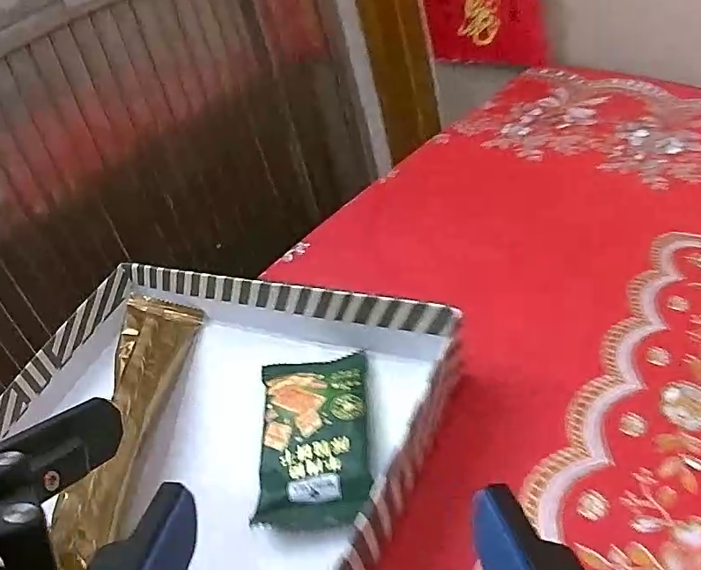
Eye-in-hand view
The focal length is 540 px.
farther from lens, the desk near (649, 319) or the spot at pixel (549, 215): the spot at pixel (549, 215)
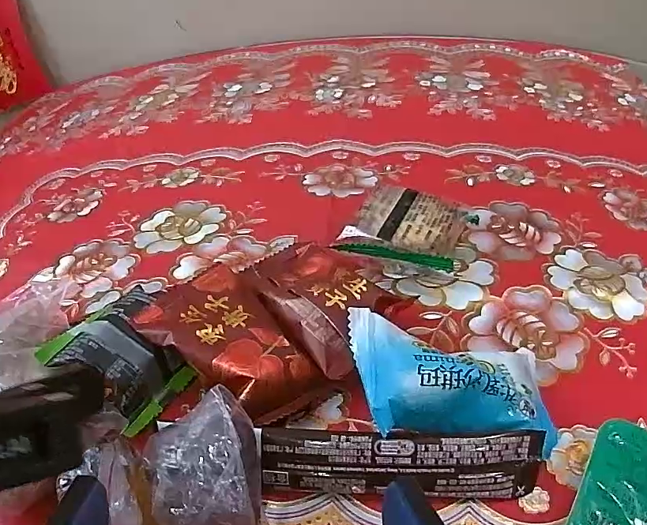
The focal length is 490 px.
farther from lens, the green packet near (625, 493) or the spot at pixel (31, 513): the spot at pixel (31, 513)
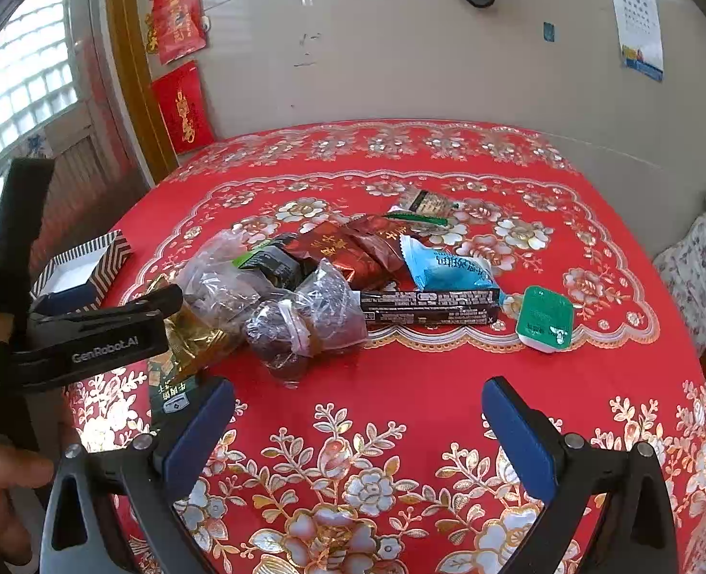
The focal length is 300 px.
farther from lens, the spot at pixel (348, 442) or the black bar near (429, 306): the black bar near (429, 306)
